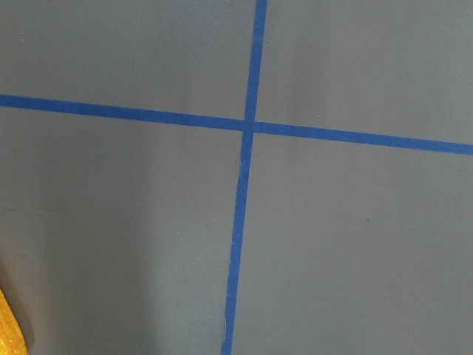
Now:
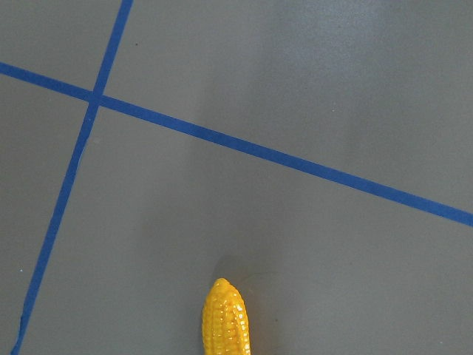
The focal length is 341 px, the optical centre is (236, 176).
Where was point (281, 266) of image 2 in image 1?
[14, 204]
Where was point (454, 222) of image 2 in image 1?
[163, 124]
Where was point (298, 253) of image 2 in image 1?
[27, 187]
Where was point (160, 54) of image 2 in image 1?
out of view
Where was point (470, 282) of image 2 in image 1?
[191, 175]
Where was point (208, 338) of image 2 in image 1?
out of view
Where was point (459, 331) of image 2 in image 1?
[192, 220]
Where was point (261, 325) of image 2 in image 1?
[11, 265]
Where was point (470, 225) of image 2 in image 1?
[178, 123]
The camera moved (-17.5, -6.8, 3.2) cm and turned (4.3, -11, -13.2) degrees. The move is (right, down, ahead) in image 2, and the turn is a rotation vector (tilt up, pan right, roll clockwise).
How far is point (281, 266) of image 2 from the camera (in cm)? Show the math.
In image 1: (14, 204)
Lens distortion: small
With the camera's turn undone = (14, 204) rotated by (-4.3, 11, 13.2) degrees = (94, 186)
Disparity in x = 94 − 281 = -187 px
Pixels from centre = 94 − 236 = -142 px
Depth = (focal length × move right − pixels from centre × move ahead) / disparity = (341 × (-17.5) − (-142) × 3.2) / (-187) = (-5967.5 − (-454.4)) / (-187) = -5513.1 / (-187) = 29.5 cm
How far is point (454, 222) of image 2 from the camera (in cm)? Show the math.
In image 1: (163, 124)
Lens distortion: small
With the camera's turn undone = (163, 124) rotated by (-4.3, 11, 13.2) degrees = (240, 143)
Disparity in x = 240 − 454 = -214 px
Pixels from centre = 240 − 236 = 4 px
Depth = (focal length × move right − pixels from centre × move ahead) / disparity = (341 × (-17.5) − 4 × 3.2) / (-214) = (-5967.5 − 12.8) / (-214) = -5980.3 / (-214) = 27.9 cm
